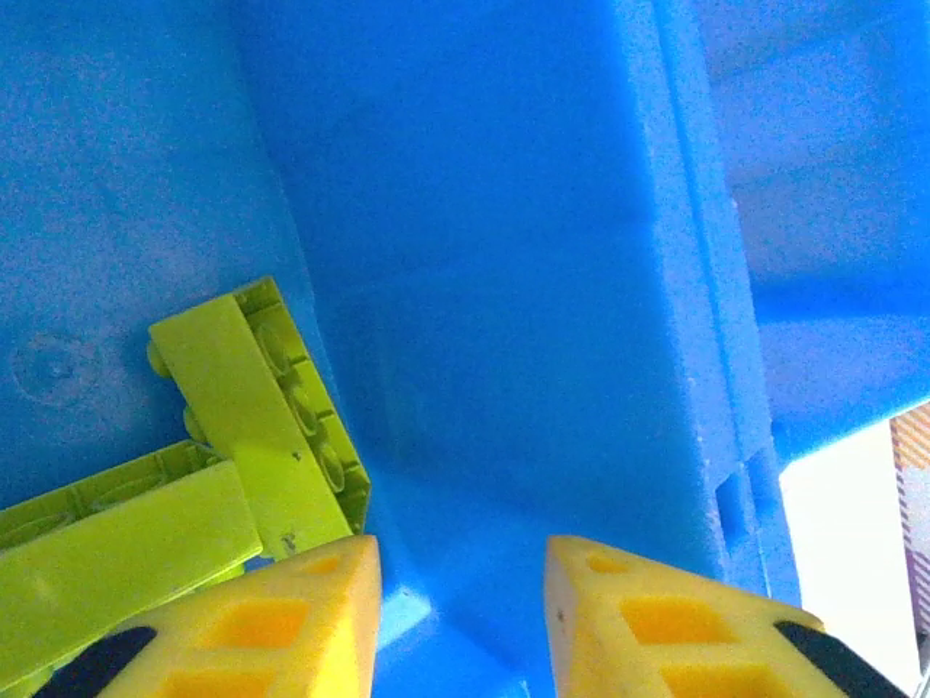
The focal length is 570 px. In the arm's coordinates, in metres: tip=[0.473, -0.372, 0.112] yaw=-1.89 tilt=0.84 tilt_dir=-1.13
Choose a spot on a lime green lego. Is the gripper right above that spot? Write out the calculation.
Lime green lego: pixel (234, 352)
Going straight down, the gripper lands at: (339, 524)
Offset right in the picture ~ -0.023 m
Offset up in the picture ~ 0.037 m
Picture right, in the arm's axes = (cos(yaw), sin(yaw)) = (cos(-1.89), sin(-1.89)) = (-0.314, -0.949)
Picture up, in the arm's axes = (-sin(yaw), cos(yaw)) = (0.949, -0.314)
Move = offset right * picture right + offset up * picture up = -0.023 * (-0.314, -0.949) + 0.037 * (0.949, -0.314) = (0.042, 0.010) m
Goal = tip + move = (0.473, -0.372) + (0.042, 0.010) = (0.515, -0.362) m
Length of the move = sqrt(0.042**2 + 0.010**2) = 0.043 m
Lined up (within 0.02 m)? 0.043 >= 0.02, so no
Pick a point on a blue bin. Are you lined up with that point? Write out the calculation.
Blue bin: pixel (499, 210)
Going straight down, the gripper lands at: (339, 524)
Offset right in the picture ~ 0.006 m
Offset up in the picture ~ 0.060 m
Picture right, in the arm's axes = (cos(yaw), sin(yaw)) = (cos(-1.89), sin(-1.89)) = (-0.314, -0.949)
Picture up, in the arm's axes = (-sin(yaw), cos(yaw)) = (0.949, -0.314)
Move = offset right * picture right + offset up * picture up = 0.006 * (-0.314, -0.949) + 0.060 * (0.949, -0.314) = (0.055, -0.025) m
Goal = tip + move = (0.473, -0.372) + (0.055, -0.025) = (0.528, -0.397) m
Length of the move = sqrt(0.055**2 + (-0.025)**2) = 0.060 m
Lined up (within 0.02 m)? 0.060 >= 0.02, so no
